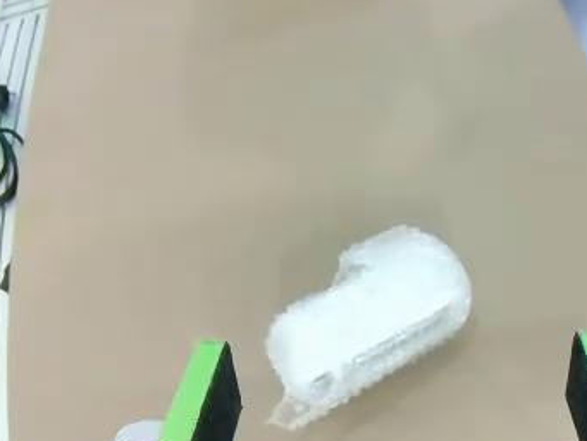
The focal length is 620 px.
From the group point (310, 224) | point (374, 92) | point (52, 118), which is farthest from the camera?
point (52, 118)

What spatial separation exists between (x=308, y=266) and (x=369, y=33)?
260 millimetres

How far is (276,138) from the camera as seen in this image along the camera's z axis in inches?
23.02

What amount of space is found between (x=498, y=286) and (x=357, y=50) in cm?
28.1

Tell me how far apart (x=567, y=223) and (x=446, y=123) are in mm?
145

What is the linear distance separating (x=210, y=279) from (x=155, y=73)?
247 mm

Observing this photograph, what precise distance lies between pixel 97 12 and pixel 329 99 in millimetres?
325

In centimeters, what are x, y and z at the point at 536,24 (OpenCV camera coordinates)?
(25.1, -20.4, 59.9)

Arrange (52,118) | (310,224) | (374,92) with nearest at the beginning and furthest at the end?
1. (310,224)
2. (374,92)
3. (52,118)

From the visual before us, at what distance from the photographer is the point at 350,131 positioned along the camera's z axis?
576 millimetres

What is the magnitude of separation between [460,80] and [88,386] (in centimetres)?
44.3

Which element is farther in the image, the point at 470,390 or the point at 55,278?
the point at 55,278

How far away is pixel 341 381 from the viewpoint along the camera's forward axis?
0.406m

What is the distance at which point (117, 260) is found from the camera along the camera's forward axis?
0.556 metres

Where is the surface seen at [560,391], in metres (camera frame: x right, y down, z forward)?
(0.201, 0.136, 0.440)

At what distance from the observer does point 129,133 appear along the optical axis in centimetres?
61.7

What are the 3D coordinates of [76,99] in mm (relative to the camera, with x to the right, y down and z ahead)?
(-240, -127, 651)

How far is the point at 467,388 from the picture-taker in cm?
45.6

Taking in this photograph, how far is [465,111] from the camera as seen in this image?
566mm

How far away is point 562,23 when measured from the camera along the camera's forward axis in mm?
595

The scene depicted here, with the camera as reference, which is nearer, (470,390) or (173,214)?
(470,390)

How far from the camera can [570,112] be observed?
54.6 cm
